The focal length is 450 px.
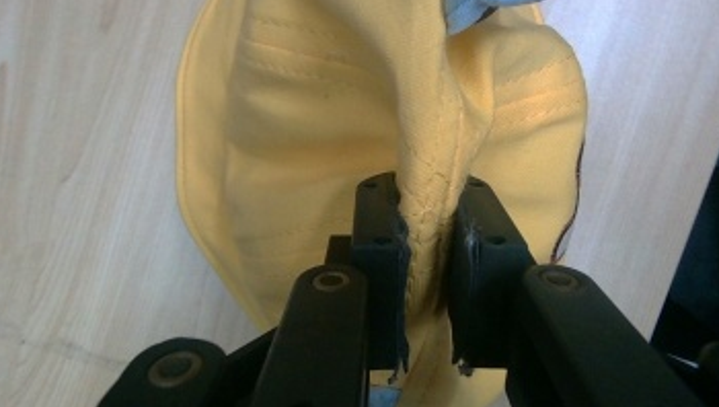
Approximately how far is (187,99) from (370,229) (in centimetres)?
20.0

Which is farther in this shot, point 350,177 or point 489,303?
point 350,177

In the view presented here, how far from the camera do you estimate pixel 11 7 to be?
26.5 cm

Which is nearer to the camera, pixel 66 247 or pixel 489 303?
pixel 489 303

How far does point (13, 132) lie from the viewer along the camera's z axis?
0.272 meters

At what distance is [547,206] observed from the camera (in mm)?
141

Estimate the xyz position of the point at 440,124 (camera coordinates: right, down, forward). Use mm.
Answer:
(16, -16, 88)

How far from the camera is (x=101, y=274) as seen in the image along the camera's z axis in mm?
275

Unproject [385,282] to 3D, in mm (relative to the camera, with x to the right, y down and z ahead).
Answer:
(5, 14, 80)

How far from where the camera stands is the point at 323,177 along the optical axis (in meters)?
0.143

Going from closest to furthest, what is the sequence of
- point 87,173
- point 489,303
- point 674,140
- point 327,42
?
1. point 489,303
2. point 327,42
3. point 674,140
4. point 87,173

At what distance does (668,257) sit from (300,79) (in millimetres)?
231

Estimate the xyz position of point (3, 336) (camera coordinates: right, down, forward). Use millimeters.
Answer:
(-221, 82, 285)

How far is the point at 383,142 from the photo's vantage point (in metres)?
0.131

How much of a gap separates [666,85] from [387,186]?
0.705 ft

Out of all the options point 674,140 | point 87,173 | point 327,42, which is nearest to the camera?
point 327,42

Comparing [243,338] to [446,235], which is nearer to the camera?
[446,235]

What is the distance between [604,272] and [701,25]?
14.4cm

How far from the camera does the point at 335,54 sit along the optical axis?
0.126 metres

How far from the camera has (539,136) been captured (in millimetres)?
135

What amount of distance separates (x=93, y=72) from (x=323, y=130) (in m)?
0.197

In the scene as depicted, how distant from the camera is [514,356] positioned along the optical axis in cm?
7.7

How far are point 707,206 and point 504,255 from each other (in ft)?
0.881
